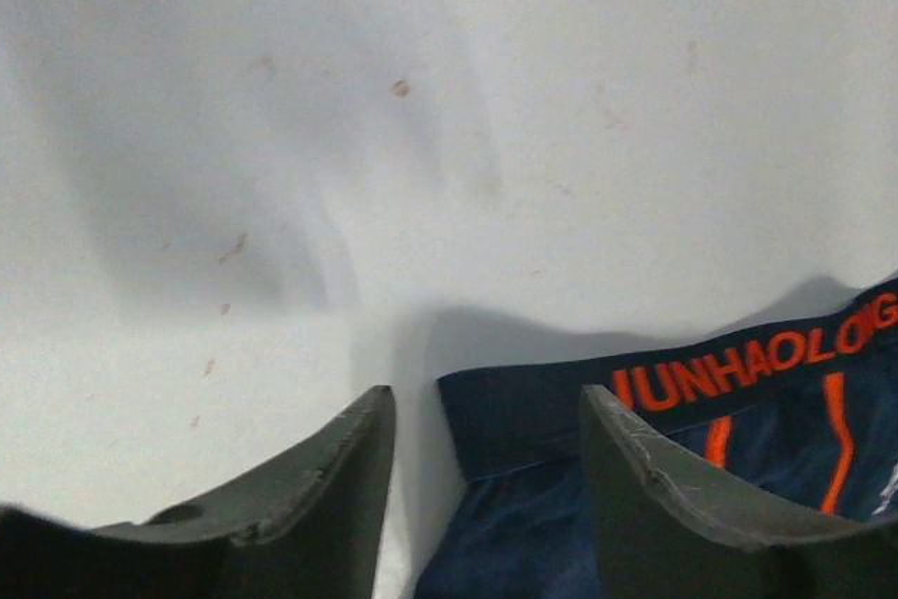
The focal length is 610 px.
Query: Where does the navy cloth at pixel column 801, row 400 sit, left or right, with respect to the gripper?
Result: right
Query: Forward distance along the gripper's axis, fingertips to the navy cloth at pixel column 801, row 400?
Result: 2.6 inches
